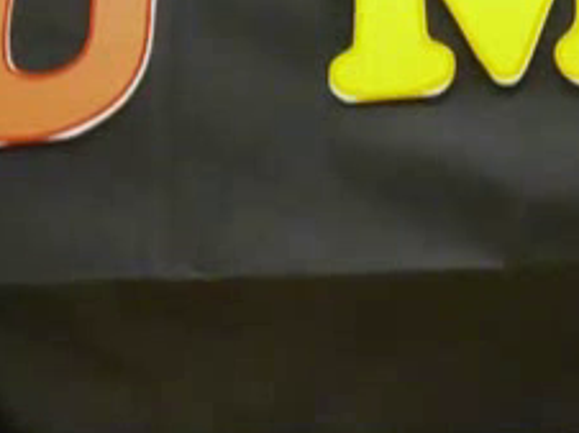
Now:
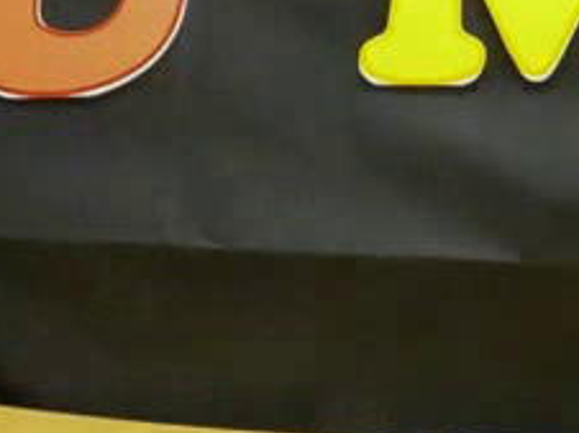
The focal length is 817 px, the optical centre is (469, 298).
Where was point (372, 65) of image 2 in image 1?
[343, 81]
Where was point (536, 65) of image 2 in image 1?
[506, 67]
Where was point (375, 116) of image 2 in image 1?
[351, 132]
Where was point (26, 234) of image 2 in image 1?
[20, 277]
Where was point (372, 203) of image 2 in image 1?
[356, 220]
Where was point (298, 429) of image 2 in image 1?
out of view
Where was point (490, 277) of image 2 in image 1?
[481, 285]
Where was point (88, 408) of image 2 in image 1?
out of view
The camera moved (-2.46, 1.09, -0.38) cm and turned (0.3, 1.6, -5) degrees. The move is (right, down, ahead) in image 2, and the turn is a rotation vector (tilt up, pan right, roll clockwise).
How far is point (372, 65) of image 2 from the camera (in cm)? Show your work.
In image 1: (343, 81)
Lens distortion: too large to triangulate
Depth by eye ≈ 64.8 cm
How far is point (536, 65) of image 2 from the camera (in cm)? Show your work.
In image 1: (506, 67)
Lens distortion: too large to triangulate
Depth by eye ≈ 64.5 cm
